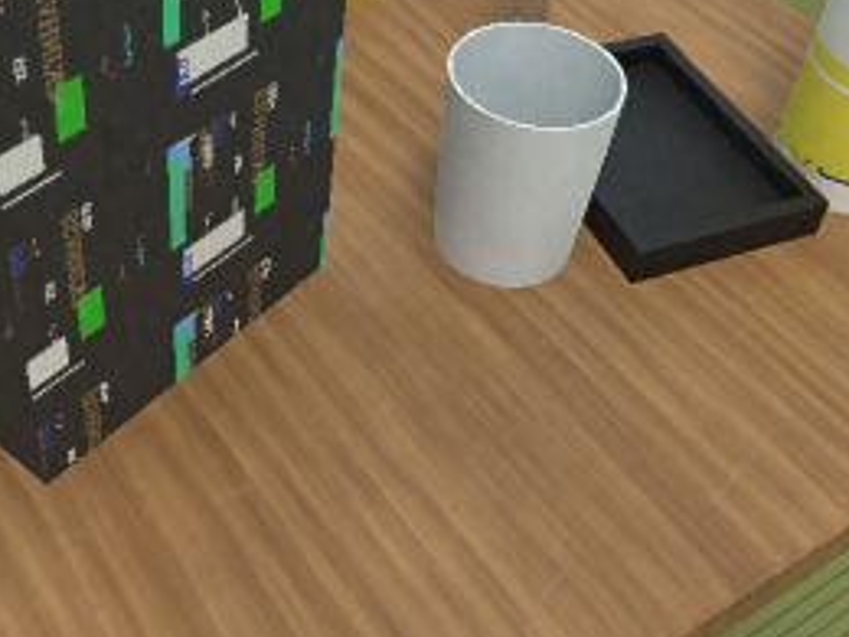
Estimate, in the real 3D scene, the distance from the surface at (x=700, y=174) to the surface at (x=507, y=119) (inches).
3.7
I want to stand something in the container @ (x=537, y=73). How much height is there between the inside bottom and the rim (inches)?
3.1
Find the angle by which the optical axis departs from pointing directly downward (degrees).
43
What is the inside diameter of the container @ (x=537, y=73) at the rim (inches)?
2.4
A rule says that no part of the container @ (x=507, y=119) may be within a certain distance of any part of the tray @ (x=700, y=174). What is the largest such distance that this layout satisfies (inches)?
0.3
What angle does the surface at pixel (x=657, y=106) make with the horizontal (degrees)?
0
